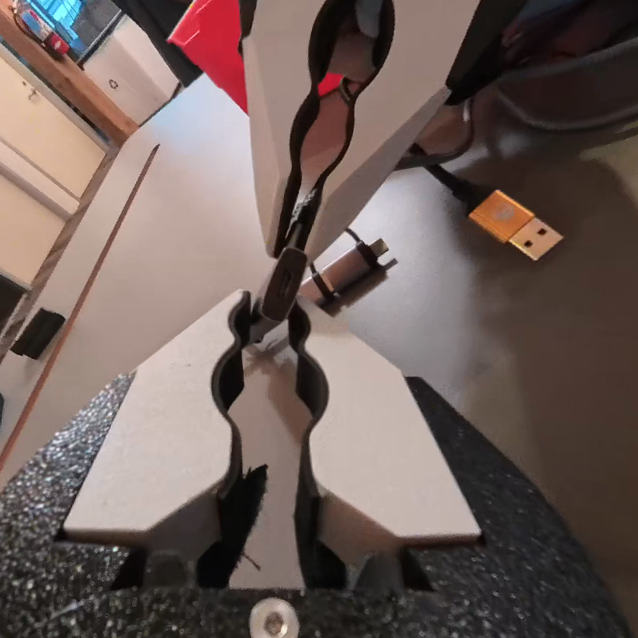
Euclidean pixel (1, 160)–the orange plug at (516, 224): 4780mm
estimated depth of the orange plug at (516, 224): 179mm
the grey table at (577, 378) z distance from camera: 138mm
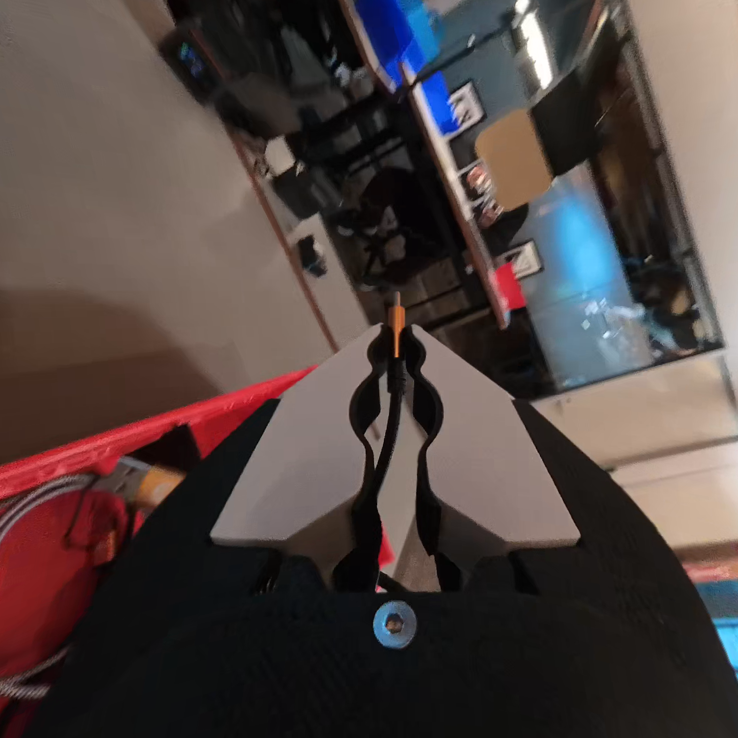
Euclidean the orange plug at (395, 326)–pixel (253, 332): 369mm
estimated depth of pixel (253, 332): 472mm
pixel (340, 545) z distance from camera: 72mm
